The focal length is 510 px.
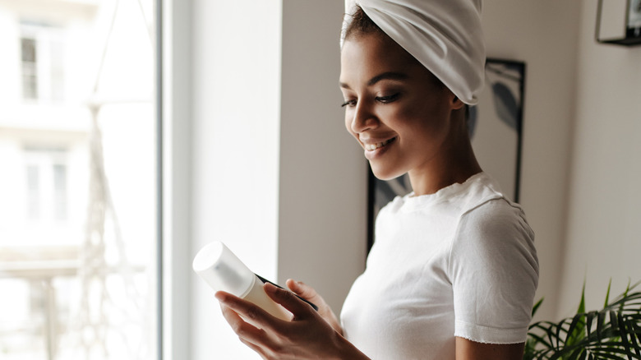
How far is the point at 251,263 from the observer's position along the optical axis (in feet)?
2.96

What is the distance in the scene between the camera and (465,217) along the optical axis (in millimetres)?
567

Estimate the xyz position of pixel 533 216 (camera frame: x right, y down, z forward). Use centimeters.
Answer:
(54, 9, 128)

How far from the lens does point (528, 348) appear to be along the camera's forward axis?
908 millimetres

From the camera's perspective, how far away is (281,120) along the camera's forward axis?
2.66 ft

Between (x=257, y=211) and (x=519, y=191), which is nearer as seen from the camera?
(x=257, y=211)

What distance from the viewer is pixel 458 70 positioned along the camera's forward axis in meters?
0.58

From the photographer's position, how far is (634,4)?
106 cm

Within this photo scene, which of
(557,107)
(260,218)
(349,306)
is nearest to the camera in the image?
(349,306)

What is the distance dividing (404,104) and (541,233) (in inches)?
34.2

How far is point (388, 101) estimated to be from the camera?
23.6 inches

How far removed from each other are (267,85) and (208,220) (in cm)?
33

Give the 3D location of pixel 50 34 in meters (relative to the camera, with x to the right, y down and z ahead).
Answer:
(-0.52, -0.28, 0.97)

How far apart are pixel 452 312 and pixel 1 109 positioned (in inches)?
34.3

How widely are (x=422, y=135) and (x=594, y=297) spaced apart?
0.89m

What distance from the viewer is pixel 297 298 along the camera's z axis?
0.53 meters

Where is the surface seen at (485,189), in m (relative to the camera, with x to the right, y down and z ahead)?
(0.20, 0.01, 0.60)

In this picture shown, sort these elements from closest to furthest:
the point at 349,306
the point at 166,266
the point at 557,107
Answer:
the point at 349,306, the point at 166,266, the point at 557,107

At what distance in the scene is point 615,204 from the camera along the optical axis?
1.18 metres

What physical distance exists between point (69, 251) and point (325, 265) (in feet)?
1.75

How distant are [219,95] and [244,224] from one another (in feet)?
0.83
